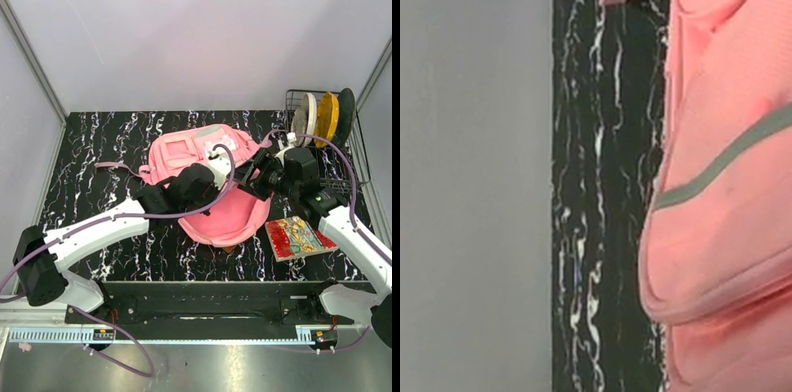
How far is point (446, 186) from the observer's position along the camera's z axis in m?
0.803

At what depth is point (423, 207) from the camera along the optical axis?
79.5cm

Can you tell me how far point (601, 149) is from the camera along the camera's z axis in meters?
0.700

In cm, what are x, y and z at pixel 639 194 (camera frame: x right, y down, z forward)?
(3.8, -0.1, 63.7)

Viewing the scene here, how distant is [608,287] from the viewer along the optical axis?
2.265ft

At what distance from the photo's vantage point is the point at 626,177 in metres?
0.655

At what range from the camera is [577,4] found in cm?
74.2

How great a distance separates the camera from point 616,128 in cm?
67.1

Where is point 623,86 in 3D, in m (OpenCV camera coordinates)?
(0.026, -0.093, 0.655)

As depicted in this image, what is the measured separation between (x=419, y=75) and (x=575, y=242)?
9.06 inches

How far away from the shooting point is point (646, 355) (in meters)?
0.629

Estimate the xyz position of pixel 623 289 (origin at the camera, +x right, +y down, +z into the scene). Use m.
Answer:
(0.026, 0.085, 0.663)

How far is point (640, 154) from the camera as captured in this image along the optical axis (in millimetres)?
633
